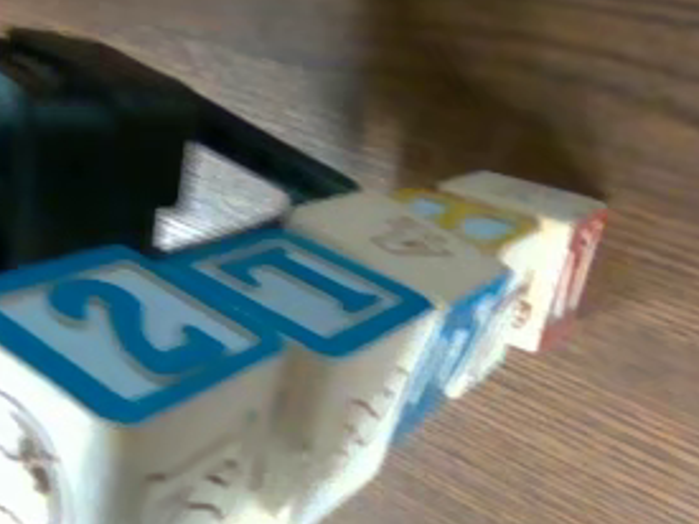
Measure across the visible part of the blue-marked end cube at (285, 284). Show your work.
True size ≈ 2.9 cm
Endpoints: (199, 247), (393, 330)
Size in pixels = √((393 - 199)² + (330 - 247)²) = 211 px
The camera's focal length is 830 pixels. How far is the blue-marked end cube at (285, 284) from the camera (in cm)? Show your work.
Depth = focal length · true size / size in pixels = 830 · 2.9 / 211 = 11.4 cm
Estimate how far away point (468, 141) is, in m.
0.20
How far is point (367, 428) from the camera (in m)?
0.12
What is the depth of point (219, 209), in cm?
22.8
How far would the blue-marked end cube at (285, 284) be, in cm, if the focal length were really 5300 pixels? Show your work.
Depth = focal length · true size / size in pixels = 5300 · 2.9 / 211 = 72.8 cm
